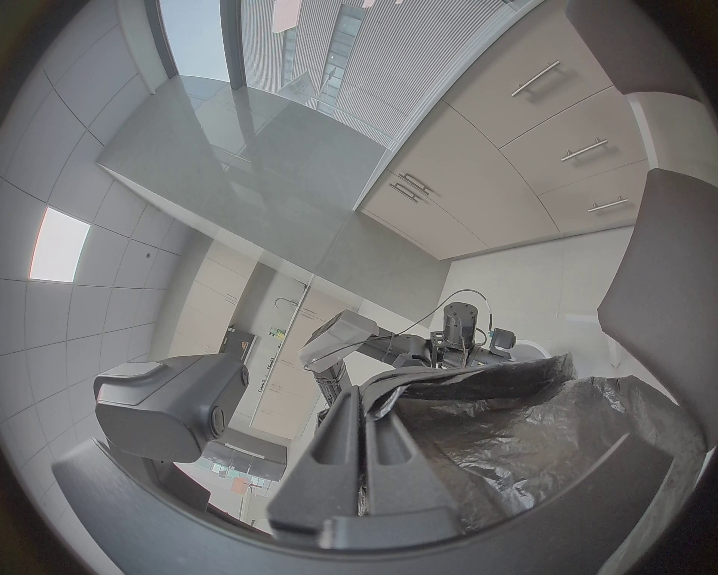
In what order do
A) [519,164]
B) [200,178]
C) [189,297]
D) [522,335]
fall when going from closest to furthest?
[519,164]
[522,335]
[200,178]
[189,297]

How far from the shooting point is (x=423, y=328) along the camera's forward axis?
1.270m

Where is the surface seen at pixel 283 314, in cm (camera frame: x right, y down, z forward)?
(-108.9, 39.0, 269.0)

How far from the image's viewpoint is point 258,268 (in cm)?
258.5

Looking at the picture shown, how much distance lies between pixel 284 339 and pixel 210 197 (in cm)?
190.2

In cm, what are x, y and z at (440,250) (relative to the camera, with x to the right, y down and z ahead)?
(50.4, -23.0, 113.6)

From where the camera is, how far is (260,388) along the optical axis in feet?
8.210

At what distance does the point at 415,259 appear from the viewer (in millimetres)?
1232

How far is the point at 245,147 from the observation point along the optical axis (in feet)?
2.945

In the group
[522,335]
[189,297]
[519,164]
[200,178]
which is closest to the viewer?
[519,164]

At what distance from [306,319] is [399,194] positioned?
6.594ft

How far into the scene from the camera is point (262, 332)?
2.599 meters

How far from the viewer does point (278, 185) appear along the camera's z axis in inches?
38.36

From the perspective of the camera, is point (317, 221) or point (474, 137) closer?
point (474, 137)

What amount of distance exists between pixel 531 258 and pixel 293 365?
2.629 metres

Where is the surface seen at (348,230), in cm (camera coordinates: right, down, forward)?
(-5.9, -33.4, 110.2)

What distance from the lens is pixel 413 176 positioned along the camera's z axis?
70.2 cm

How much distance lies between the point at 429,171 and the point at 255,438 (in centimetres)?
402.0

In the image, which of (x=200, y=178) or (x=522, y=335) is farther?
(x=200, y=178)

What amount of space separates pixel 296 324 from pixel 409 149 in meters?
2.284

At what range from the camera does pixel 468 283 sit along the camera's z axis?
43.17 inches

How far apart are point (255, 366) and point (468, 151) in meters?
3.180

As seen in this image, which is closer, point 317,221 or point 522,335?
point 522,335
